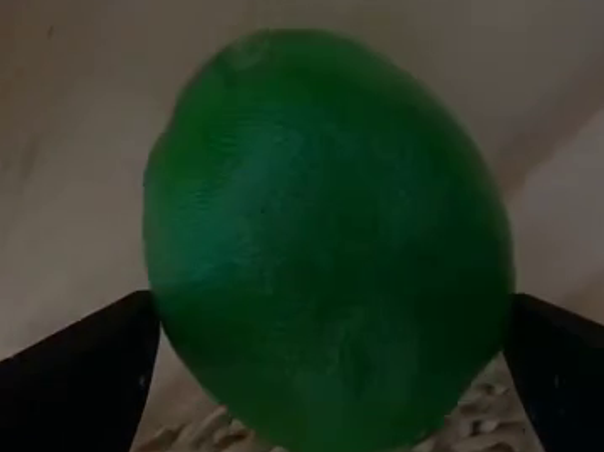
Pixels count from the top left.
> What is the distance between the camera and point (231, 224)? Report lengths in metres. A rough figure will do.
0.09 metres
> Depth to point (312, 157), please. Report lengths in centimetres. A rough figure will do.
9 centimetres
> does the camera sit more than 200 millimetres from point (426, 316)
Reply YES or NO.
NO
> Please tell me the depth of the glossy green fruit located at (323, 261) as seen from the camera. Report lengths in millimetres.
89 millimetres
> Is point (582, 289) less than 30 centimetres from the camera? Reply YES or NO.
YES
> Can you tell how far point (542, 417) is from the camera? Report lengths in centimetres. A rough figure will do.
9 centimetres
